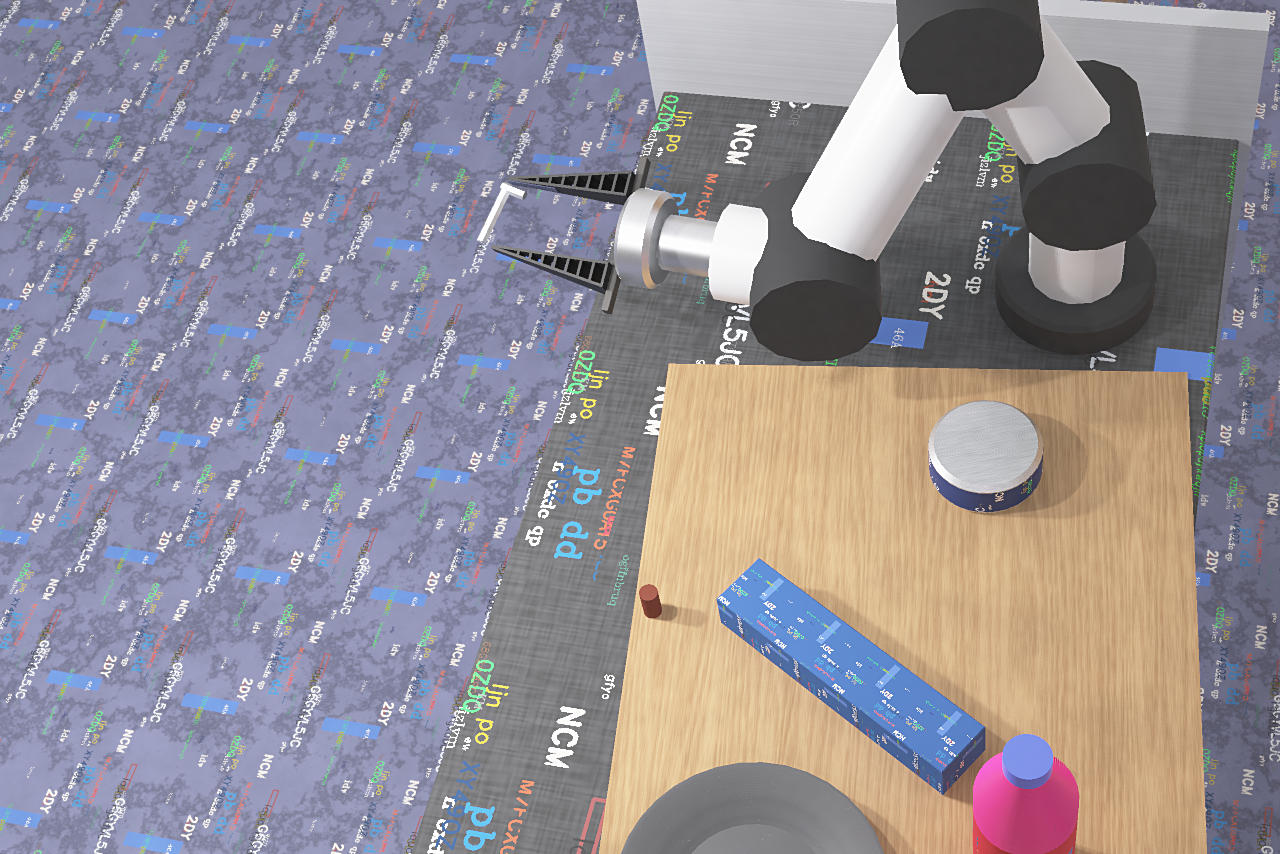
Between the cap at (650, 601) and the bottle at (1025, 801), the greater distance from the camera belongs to the cap.
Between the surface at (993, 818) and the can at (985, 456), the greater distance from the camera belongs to the can at (985, 456).
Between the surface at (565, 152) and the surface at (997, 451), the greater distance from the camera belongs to the surface at (565, 152).
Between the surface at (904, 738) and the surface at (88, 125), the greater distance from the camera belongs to the surface at (88, 125).
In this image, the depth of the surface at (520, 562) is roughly 5 ft.
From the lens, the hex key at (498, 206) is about 5 ft away.
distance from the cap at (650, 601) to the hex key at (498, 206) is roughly 1 ft
